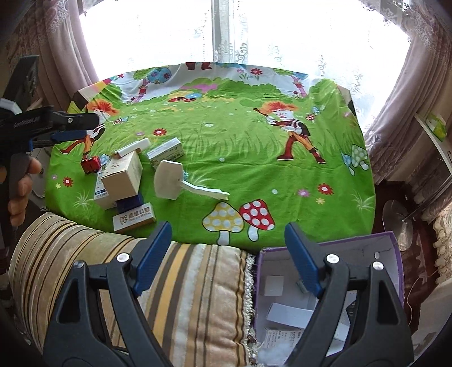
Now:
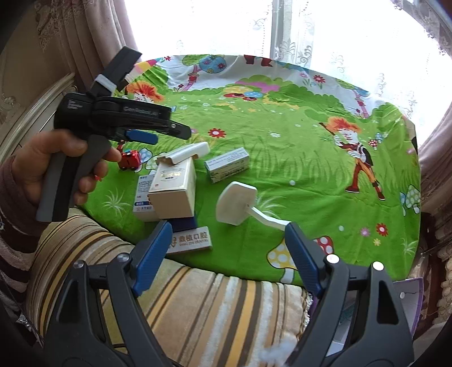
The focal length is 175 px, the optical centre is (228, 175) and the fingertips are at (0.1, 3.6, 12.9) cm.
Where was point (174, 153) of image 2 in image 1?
[121, 149]
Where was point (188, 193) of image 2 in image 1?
[129, 174]
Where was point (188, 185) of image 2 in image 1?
[129, 168]
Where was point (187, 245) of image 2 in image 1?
[135, 220]
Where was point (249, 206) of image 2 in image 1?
[179, 180]
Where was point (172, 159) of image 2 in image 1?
[119, 153]
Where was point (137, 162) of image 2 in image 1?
[98, 165]
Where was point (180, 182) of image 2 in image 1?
[123, 166]
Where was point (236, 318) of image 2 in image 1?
[166, 271]
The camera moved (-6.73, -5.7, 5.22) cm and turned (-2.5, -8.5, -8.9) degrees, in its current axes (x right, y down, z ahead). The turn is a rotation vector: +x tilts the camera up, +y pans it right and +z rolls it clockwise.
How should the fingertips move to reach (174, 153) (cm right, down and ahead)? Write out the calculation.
In image 1: (121, 149)
Lens distortion: too large to triangulate
Estimated depth ≈ 25.6 cm
Right of the camera ≈ -8.3 cm
Down from the camera ≈ -3.3 cm
Offset = (right, down, depth) - fingertips = (-8.3, -3.3, 25.6) - (0.1, 3.6, 12.9) = (-8.4, -6.9, 12.7) cm
Would the fingertips close on that exact spot? no
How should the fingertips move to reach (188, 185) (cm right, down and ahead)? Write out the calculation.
In image 1: (129, 168)
Lens distortion: too large to triangulate
Estimated depth ≈ 21.6 cm
Right of the camera ≈ -5.2 cm
Down from the camera ≈ 1.3 cm
Offset = (right, down, depth) - fingertips = (-5.2, 1.3, 21.6) - (0.1, 3.6, 12.9) = (-5.3, -2.3, 8.7) cm
Would the fingertips close on that exact spot? no
